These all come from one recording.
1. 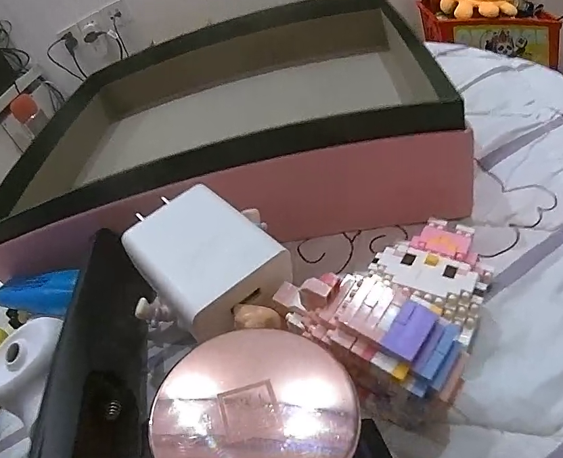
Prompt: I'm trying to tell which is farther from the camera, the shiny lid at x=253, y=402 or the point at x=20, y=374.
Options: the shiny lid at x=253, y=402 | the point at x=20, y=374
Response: the point at x=20, y=374

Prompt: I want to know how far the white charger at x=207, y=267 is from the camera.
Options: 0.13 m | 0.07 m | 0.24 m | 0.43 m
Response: 0.13 m

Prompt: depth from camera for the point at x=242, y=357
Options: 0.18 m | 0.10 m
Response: 0.10 m

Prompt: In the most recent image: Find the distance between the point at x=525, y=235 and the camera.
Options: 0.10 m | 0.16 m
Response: 0.16 m

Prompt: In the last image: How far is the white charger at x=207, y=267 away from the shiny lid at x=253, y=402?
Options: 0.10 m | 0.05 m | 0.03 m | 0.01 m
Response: 0.05 m

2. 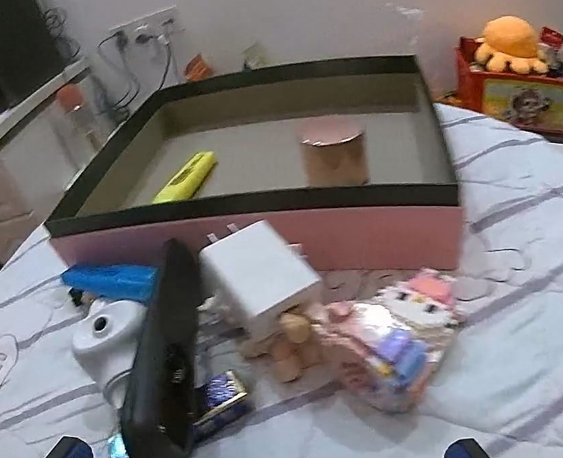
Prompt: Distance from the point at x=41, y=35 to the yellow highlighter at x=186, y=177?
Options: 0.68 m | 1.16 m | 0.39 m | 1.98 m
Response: 1.16 m

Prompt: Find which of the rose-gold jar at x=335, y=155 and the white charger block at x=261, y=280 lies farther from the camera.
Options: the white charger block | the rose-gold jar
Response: the rose-gold jar

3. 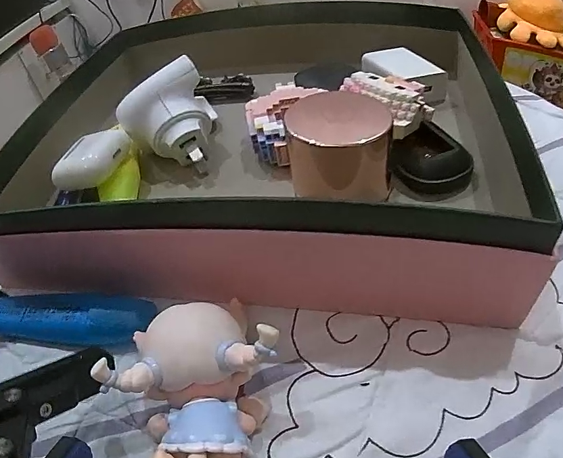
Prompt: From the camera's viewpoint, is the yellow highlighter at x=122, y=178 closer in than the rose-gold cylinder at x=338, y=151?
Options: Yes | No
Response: No

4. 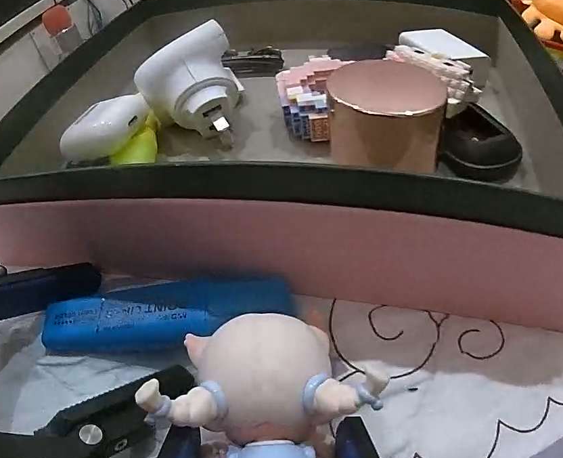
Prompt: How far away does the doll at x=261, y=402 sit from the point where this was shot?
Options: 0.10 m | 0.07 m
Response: 0.10 m

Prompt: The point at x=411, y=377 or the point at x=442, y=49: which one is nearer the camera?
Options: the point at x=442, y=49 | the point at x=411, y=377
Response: the point at x=411, y=377

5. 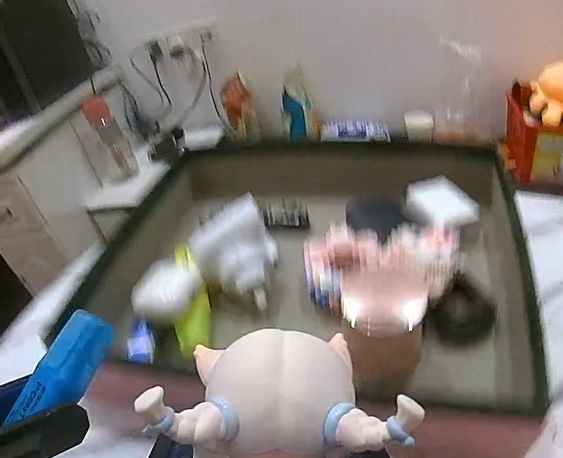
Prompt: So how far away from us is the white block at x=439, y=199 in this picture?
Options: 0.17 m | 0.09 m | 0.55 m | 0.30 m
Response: 0.30 m

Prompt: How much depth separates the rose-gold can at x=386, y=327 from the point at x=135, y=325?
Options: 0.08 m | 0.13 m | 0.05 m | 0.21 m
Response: 0.08 m

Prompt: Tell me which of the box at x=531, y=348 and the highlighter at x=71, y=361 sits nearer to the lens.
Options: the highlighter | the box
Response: the highlighter

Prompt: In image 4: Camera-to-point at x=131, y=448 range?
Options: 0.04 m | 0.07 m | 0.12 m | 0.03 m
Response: 0.12 m

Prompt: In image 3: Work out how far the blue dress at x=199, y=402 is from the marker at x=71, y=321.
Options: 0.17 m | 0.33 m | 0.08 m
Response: 0.08 m

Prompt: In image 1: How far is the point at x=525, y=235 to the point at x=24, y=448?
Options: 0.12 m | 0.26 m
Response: 0.26 m

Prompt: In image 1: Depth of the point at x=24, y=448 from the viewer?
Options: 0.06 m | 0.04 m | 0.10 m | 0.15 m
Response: 0.15 m

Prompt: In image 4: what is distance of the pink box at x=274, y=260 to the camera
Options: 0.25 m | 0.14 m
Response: 0.14 m

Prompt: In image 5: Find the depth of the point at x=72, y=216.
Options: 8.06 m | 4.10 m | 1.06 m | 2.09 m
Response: 1.06 m

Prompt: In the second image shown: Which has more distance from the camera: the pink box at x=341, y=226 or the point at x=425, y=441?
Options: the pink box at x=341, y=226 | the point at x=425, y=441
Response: the pink box at x=341, y=226

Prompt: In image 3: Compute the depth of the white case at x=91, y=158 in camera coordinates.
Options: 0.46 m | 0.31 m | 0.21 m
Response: 0.21 m

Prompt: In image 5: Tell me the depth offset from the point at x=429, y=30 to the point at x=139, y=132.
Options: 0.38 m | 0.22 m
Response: 0.38 m

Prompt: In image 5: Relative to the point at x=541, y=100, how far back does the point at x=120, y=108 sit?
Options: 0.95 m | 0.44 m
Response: 0.44 m

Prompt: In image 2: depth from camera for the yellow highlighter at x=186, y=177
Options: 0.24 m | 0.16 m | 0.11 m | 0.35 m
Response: 0.35 m

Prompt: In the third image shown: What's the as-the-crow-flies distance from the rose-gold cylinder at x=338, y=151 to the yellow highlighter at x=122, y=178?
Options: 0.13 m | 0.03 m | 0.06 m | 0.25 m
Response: 0.13 m

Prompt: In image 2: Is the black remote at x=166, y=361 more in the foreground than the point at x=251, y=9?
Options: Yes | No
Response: Yes

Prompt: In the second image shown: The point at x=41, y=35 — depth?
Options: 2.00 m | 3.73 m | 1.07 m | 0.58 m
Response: 1.07 m

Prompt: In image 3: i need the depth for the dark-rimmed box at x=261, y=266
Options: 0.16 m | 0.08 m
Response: 0.16 m

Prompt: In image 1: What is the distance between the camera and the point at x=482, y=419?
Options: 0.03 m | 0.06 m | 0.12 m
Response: 0.12 m

